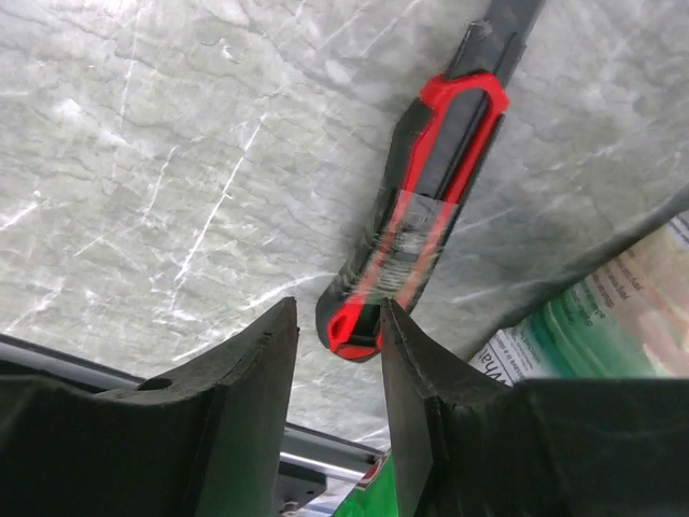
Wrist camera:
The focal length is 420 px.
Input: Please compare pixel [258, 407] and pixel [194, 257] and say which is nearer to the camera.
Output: pixel [258, 407]
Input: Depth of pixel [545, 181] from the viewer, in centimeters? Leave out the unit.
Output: 17.4
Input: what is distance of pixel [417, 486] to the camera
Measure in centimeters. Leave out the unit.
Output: 7.9
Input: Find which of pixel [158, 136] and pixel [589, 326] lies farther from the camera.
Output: pixel [589, 326]
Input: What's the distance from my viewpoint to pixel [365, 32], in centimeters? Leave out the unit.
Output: 13.3
